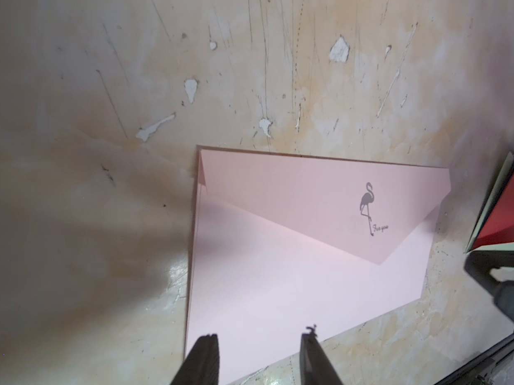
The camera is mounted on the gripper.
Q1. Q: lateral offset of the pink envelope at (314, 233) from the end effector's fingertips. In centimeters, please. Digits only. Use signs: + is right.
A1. 3.5

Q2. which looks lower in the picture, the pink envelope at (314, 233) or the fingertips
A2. the fingertips

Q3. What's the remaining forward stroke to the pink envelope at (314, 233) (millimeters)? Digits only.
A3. 68

